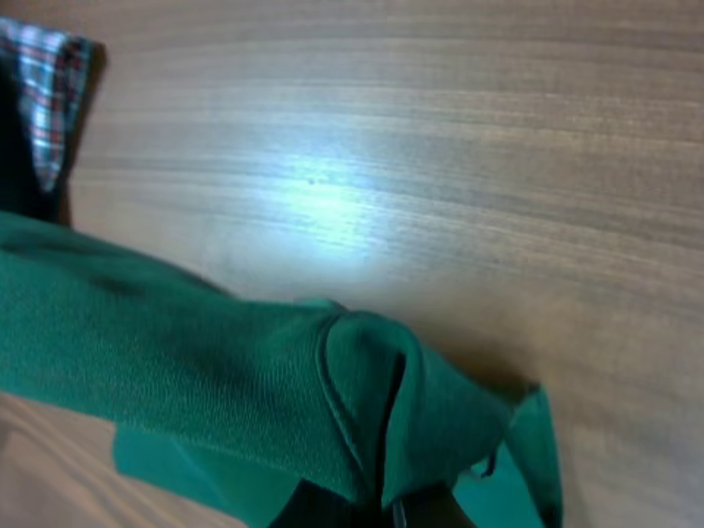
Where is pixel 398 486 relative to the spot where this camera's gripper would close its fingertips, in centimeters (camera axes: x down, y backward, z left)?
(-0.4, 3.0, 0.0)

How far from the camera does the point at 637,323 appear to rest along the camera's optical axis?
311 millimetres

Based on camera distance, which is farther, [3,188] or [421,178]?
[3,188]

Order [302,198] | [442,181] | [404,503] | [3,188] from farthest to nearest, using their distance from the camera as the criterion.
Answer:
[3,188]
[302,198]
[442,181]
[404,503]

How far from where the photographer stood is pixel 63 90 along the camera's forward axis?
59.7 centimetres

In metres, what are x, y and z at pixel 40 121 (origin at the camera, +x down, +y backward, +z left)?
(-0.175, -0.603, 0.381)

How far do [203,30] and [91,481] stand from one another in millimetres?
532

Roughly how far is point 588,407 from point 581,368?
0.027m

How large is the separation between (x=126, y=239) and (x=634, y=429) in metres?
0.538

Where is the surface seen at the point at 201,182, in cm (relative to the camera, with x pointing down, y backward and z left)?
(-8.6, -51.4, 15.8)

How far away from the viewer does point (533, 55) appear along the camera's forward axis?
1.161ft

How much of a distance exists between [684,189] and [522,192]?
0.346 ft

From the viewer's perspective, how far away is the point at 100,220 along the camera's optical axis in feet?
1.937

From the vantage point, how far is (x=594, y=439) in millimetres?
320

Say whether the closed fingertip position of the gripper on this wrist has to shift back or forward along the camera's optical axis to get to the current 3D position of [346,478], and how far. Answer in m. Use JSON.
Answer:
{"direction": "back", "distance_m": 0.028}

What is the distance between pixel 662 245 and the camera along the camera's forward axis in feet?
1.005

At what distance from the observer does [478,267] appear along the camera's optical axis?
1.200 feet

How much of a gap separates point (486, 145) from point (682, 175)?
13.7 cm

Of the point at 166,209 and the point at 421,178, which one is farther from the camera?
the point at 166,209

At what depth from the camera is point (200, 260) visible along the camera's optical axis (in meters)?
0.509

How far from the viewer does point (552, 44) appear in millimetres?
347

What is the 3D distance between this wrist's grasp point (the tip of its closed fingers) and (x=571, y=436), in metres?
0.290

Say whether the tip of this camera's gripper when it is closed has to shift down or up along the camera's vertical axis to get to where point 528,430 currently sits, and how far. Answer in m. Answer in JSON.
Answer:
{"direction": "down", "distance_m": 0.086}

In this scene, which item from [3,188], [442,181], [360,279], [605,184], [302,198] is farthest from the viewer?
[3,188]

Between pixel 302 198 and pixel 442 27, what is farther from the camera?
pixel 302 198

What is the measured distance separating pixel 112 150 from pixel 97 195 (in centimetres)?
5.8

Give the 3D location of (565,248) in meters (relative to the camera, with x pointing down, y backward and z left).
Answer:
(-0.011, -0.336, -0.156)
